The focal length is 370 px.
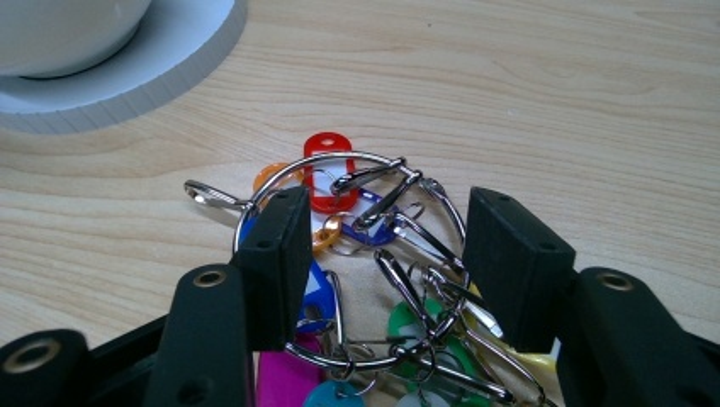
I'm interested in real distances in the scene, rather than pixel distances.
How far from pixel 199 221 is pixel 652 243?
0.182 meters

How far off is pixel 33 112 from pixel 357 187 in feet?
0.530

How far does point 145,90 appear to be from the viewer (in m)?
0.184

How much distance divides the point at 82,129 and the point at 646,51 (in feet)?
0.968

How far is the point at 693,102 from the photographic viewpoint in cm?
17.4

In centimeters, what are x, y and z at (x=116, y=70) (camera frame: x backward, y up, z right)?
(-18.8, 6.8, -12.4)

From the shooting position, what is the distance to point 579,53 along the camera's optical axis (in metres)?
0.195

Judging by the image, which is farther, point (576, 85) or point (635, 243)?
point (576, 85)

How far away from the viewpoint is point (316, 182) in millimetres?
155

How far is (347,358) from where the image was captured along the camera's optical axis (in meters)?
0.120

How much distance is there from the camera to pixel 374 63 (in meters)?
0.200

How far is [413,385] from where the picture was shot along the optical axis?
0.120m

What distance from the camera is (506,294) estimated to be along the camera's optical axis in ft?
0.262

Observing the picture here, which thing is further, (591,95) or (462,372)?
(591,95)

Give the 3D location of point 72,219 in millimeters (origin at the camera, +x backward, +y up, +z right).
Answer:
(-161, -7, -126)

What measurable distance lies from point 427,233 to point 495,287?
0.194 feet

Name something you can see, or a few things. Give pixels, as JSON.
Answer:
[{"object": "key ring", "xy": [357, 255]}]

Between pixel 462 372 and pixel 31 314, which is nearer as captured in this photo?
pixel 462 372
